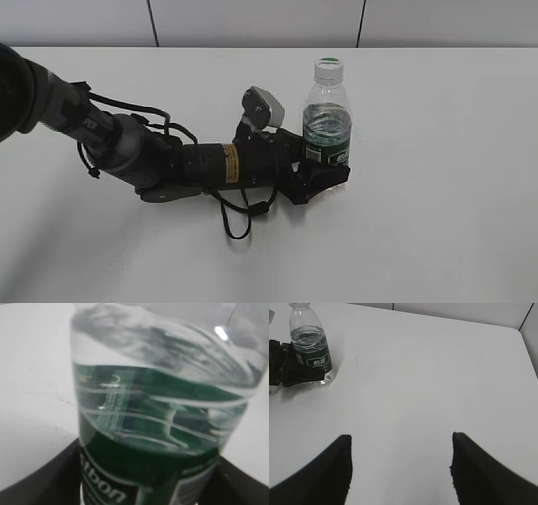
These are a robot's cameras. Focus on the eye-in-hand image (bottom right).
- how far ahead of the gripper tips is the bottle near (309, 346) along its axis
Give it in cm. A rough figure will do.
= 30
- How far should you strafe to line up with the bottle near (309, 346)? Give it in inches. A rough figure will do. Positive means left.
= 6
